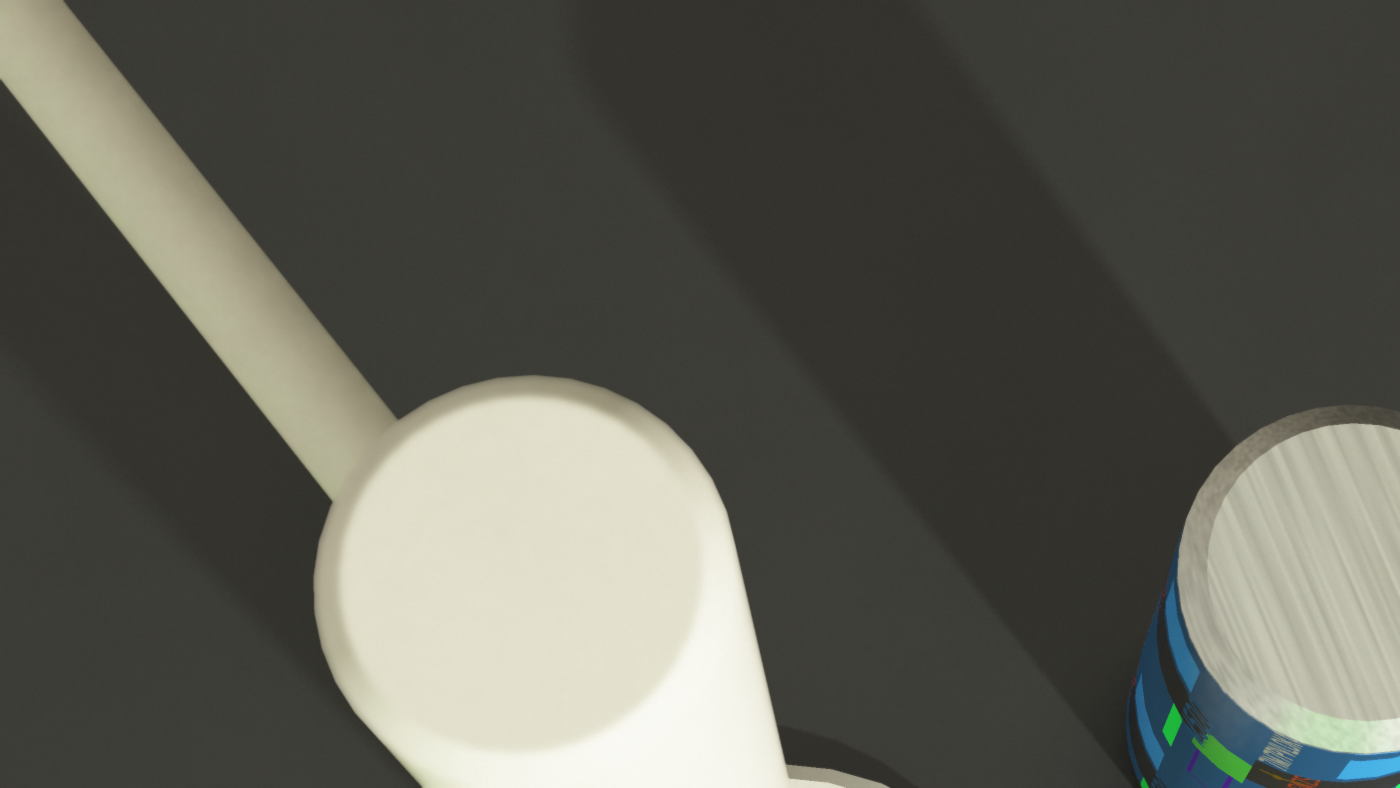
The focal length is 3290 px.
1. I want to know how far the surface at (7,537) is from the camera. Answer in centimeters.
63.9 cm
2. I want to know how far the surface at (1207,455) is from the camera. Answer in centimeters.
62.8 cm
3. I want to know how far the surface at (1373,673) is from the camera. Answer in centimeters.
48.0 cm
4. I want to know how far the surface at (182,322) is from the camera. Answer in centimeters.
64.9 cm
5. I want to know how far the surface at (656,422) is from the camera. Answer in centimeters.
21.5 cm
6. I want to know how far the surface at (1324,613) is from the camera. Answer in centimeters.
48.3 cm
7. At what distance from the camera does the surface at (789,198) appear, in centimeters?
64.8 cm
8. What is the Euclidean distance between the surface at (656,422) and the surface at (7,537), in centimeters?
44.4 cm
